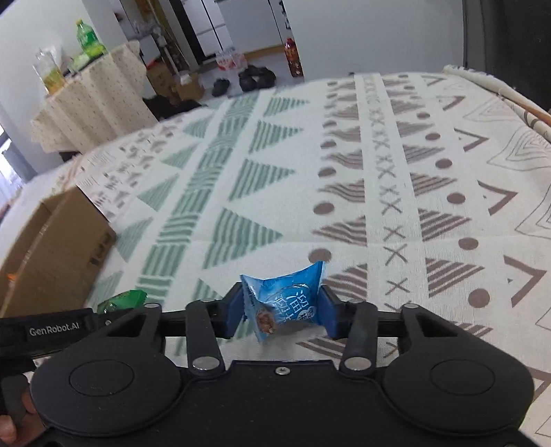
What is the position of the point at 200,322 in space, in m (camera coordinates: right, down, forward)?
(-0.024, 0.032, 0.077)

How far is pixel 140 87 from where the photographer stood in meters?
0.79

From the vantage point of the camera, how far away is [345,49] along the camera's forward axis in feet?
3.53

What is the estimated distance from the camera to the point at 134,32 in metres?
1.94

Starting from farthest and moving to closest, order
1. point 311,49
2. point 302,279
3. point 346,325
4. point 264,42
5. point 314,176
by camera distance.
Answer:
1. point 264,42
2. point 311,49
3. point 314,176
4. point 302,279
5. point 346,325

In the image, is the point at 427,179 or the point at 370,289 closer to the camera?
the point at 370,289

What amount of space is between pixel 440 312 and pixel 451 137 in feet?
0.63

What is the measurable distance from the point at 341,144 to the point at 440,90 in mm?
192

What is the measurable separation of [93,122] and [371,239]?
97.0 cm

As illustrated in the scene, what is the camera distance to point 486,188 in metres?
0.17

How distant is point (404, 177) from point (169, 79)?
7.191 feet

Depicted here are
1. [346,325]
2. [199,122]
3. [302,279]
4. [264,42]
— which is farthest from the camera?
[264,42]

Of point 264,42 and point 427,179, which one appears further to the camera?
point 264,42

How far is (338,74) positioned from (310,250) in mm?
1341

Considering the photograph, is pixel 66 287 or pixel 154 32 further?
pixel 154 32

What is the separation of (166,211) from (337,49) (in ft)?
4.15

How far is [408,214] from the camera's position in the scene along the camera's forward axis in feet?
0.63

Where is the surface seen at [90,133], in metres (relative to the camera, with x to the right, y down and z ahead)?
(-0.673, -0.328, 0.715)

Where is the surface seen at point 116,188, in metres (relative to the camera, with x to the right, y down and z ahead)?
(-0.292, -0.065, 0.407)

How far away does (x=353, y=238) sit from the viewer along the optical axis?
198 mm

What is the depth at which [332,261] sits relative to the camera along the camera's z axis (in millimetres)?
192

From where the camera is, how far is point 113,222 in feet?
1.09

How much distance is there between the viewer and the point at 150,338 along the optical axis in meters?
0.07
